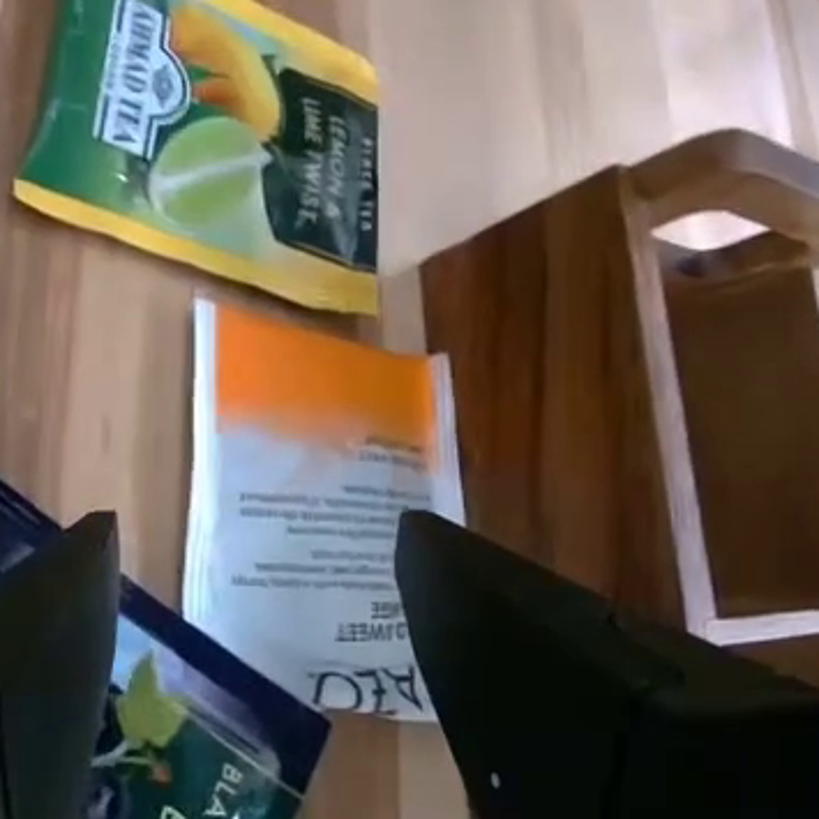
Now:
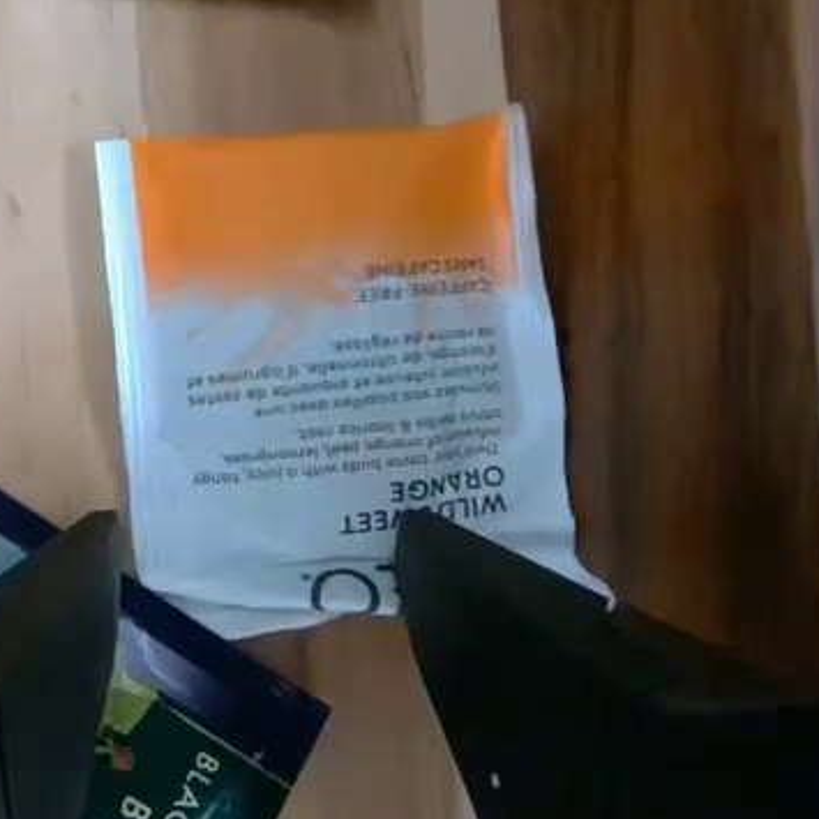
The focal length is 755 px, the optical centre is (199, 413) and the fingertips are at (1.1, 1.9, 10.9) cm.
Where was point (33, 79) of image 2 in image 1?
[131, 331]
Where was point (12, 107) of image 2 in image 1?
[113, 349]
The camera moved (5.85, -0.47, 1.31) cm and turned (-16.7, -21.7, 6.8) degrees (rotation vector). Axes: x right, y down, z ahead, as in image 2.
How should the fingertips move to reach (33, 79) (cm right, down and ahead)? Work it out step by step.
In image 1: (131, 331)
Lens distortion: small
Without the rotation = (131, 331) rotated by (16.7, 21.7, -6.8) degrees = (406, 75)
Shift in x = 406 - 33 = 373 px
Pixels from centre = 406 - 199 = 207 px
Depth = (focal length * move right - pixels from centre * move ahead) / shift = (755 * 5.85 - 207 * 1.31) / 373 = (4416.75 - 271.17) / 373 = 4145.58 / 373 = 11.1 cm
Right of the camera = (x - centre x) * depth / focal length = (33 - 199) * 11.1 / 755 = -2.4 cm
Down from the camera = (y - centre y) * depth / focal length = (79 - 413) * 11.1 / 755 = -4.9 cm
From the fingertips = (right, down, depth) - fingertips = (-2.4, -4.9, 11.1) - (1.1, 1.9, 10.9) = (-3.5, -6.8, 0.2) cm
Between the fingers? no
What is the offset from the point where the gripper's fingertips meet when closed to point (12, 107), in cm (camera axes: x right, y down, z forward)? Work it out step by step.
In image 1: (113, 349)
Lens distortion: small
Without the rotation = (113, 349) rotated by (16.7, 21.7, -6.8) degrees = (388, 101)
Shift in x = 388 - 12 = 376 px
Pixels from centre = 388 - 199 = 189 px
Depth = (focal length * move right - pixels from centre * move ahead) / shift = (755 * 5.85 - 189 * 1.31) / 376 = (4416.75 - 247.59) / 376 = 4169.16 / 376 = 11.1 cm
Right of the camera = (x - centre x) * depth / focal length = (12 - 199) * 11.1 / 755 = -2.7 cm
Down from the camera = (y - centre y) * depth / focal length = (107 - 413) * 11.1 / 755 = -4.5 cm
From the fingertips = (right, down, depth) - fingertips = (-2.7, -4.5, 11.1) - (1.1, 1.9, 10.9) = (-3.8, -6.4, 0.2) cm
Between the fingers? no
